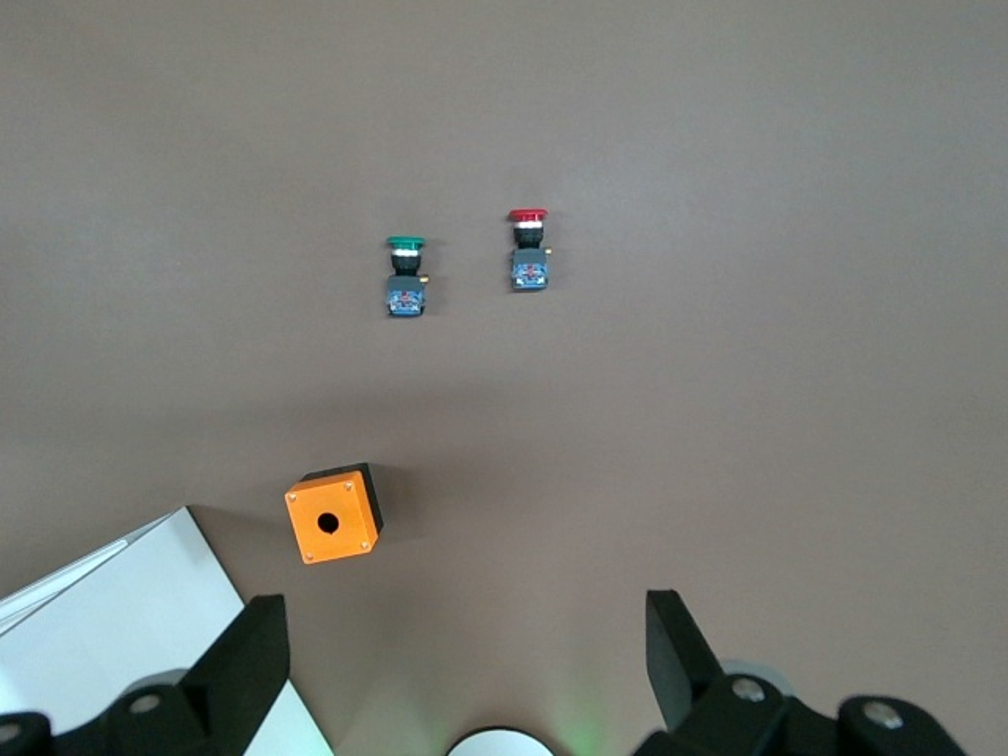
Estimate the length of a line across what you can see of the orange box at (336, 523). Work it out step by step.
True size: about 8.8 cm
Endpoints: (325, 471), (344, 556)
Size in pixels = sqrt((344 - 325)^2 + (556 - 471)^2) = 87 px
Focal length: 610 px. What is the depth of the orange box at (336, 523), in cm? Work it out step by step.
Depth = focal length * true size / size in pixels = 610 * 8.8 / 87 = 61.7 cm
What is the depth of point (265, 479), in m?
0.672
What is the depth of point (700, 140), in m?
0.605
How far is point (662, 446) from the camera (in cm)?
65.9
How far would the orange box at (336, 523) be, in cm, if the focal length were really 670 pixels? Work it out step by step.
Depth = focal length * true size / size in pixels = 670 * 8.8 / 87 = 67.8 cm
